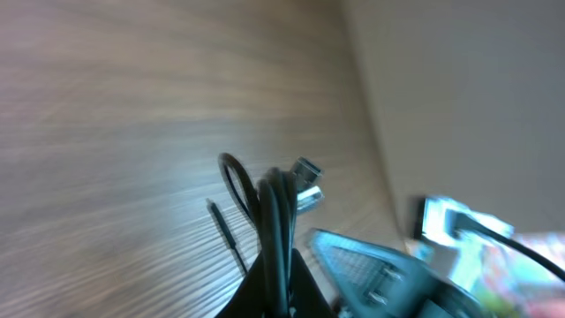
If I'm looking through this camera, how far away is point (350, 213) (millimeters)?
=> ~625 mm
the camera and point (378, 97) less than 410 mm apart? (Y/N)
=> N
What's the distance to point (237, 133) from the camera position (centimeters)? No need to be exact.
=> ~41 cm
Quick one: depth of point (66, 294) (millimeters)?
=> ~227 mm
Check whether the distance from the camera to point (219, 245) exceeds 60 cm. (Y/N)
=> N
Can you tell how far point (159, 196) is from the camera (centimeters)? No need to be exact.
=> ~30 cm
